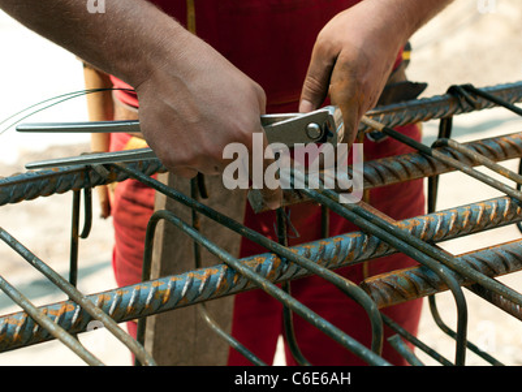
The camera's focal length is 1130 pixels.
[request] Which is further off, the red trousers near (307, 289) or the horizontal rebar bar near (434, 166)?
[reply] the red trousers
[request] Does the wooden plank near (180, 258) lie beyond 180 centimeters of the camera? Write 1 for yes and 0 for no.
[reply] 0
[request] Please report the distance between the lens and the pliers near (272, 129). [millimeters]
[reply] roughly 907 millimeters
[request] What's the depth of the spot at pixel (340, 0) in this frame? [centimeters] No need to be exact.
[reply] roughly 116 centimeters
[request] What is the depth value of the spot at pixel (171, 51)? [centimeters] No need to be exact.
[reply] roughly 88 centimeters
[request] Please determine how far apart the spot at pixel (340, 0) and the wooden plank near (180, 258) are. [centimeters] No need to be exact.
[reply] roughly 31 centimeters
